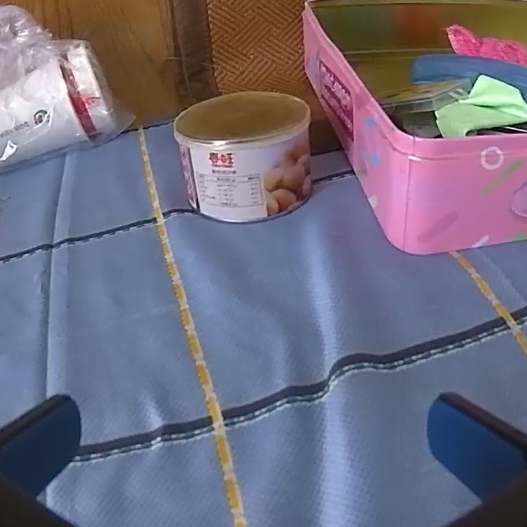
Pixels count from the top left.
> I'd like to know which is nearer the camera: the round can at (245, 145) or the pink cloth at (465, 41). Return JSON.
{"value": "round can"}
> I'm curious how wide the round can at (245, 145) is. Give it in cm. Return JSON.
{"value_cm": 7.5}
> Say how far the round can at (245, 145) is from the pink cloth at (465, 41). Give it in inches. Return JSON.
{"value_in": 10.2}
